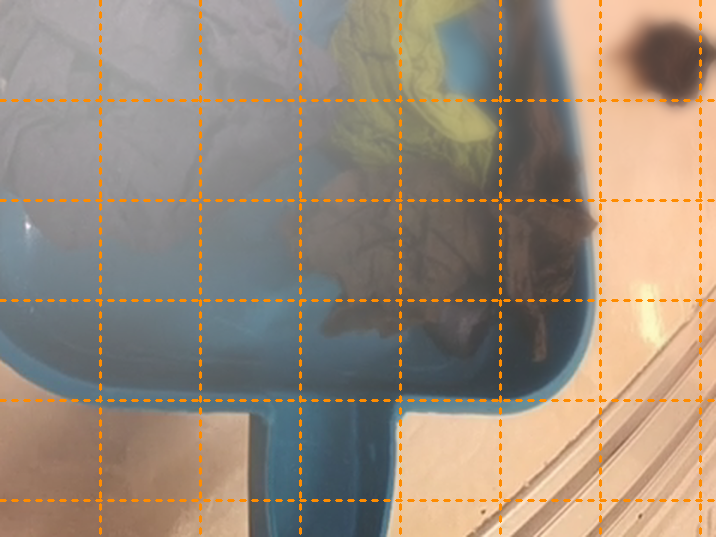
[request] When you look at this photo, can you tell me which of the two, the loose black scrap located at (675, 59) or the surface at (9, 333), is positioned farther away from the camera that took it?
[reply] The farther one is the loose black scrap located at (675, 59).
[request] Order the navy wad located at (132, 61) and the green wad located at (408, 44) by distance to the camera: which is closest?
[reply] The navy wad is in front.
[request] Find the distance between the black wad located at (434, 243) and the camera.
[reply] Approximately 88 mm.
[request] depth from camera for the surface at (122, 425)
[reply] That's 107 mm.
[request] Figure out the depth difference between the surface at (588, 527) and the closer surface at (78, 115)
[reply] Around 123 mm, I think.
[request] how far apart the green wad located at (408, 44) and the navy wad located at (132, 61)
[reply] About 44 mm, straight-line.
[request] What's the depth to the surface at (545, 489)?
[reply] 174 mm.
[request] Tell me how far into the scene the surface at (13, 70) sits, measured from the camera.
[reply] Close to 63 mm.
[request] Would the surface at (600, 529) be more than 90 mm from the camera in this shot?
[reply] yes
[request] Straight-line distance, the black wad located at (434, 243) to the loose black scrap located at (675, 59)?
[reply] Looks like 139 mm.
